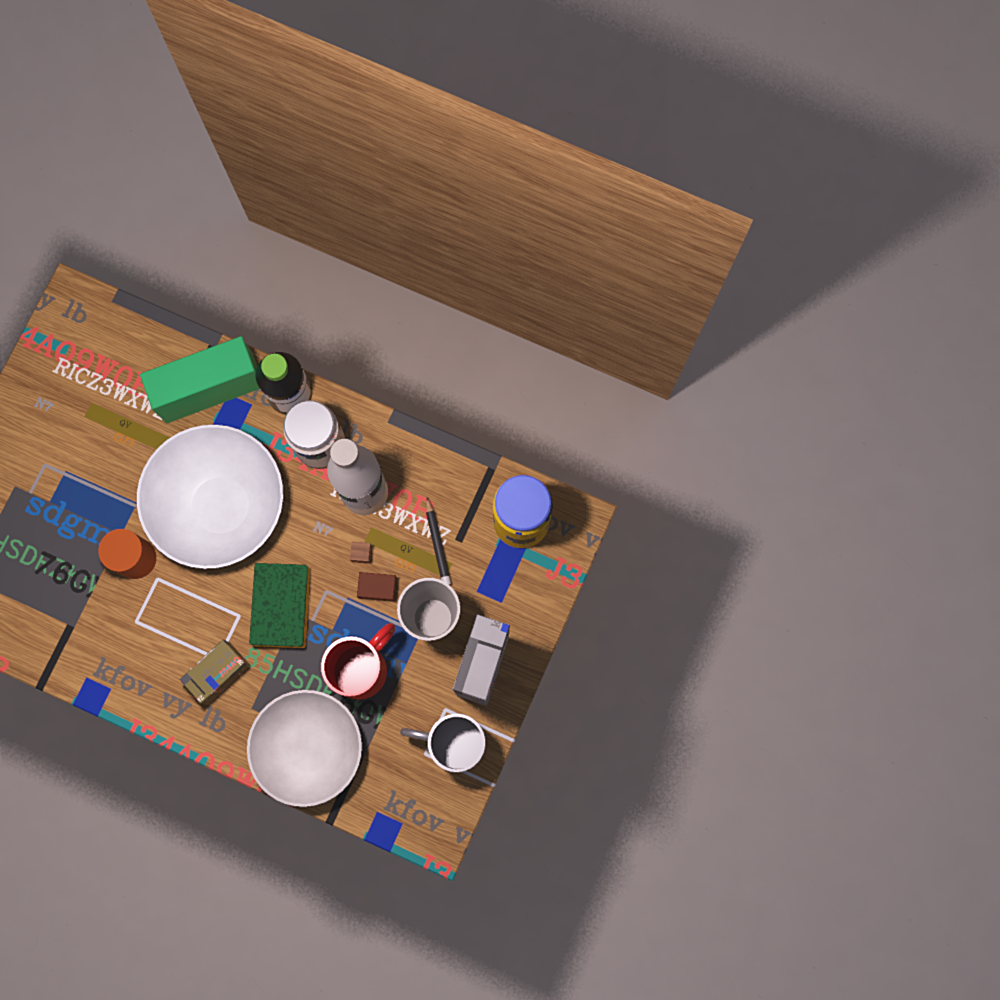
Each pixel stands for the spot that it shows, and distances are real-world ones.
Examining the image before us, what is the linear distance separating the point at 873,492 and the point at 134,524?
1.28 m

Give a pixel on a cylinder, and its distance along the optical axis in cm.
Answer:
(127, 554), 162.8 cm

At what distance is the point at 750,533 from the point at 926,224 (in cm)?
65.6

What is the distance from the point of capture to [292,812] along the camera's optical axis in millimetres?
2241

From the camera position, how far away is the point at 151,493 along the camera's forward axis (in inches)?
65.87

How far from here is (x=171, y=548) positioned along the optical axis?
165.9 cm

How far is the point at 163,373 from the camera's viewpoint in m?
1.67

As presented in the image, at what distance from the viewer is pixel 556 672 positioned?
7.493 feet

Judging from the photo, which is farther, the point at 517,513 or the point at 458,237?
the point at 458,237

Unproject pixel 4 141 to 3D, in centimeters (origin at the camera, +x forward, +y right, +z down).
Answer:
(246.1, -90.2, -65.2)

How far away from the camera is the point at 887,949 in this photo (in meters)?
2.20

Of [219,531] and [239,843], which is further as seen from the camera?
[239,843]

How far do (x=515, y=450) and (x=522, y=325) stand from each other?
0.709ft

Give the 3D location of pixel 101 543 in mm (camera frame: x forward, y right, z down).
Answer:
(1631, -481, 52)

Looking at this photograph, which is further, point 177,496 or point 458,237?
point 458,237

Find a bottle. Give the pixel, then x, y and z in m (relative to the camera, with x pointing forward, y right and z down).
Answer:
(357,477), at (1.547, -0.163, -0.026)

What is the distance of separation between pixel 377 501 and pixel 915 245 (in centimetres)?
126.1

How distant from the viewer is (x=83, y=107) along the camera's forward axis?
2473 mm

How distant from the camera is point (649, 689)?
7.476 feet
